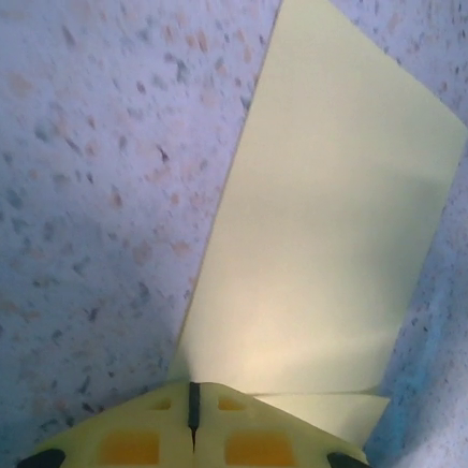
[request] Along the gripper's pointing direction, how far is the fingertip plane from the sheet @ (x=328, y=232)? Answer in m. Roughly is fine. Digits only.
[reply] 0.04
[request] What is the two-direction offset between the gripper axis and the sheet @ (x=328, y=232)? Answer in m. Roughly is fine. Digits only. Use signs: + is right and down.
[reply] (0.04, -0.03)
